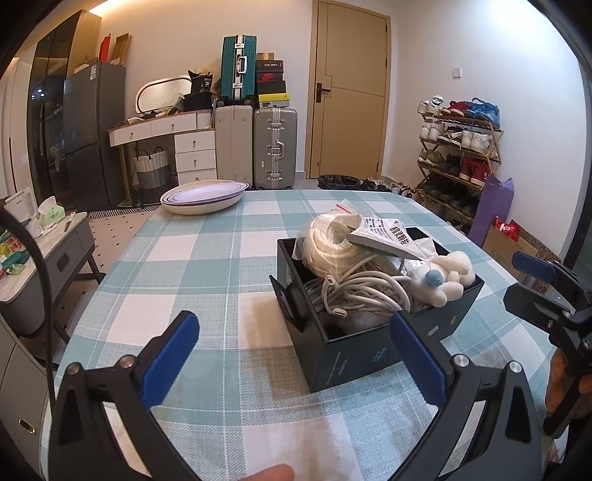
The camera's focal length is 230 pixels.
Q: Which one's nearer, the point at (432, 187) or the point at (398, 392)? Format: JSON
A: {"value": "point at (398, 392)"}
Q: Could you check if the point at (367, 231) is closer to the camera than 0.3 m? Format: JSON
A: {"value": true}
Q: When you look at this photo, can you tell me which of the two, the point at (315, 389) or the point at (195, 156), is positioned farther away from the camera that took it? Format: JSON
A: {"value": "point at (195, 156)"}
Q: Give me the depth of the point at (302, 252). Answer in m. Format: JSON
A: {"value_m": 0.187}
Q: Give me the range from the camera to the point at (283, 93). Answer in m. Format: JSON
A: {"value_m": 1.564}
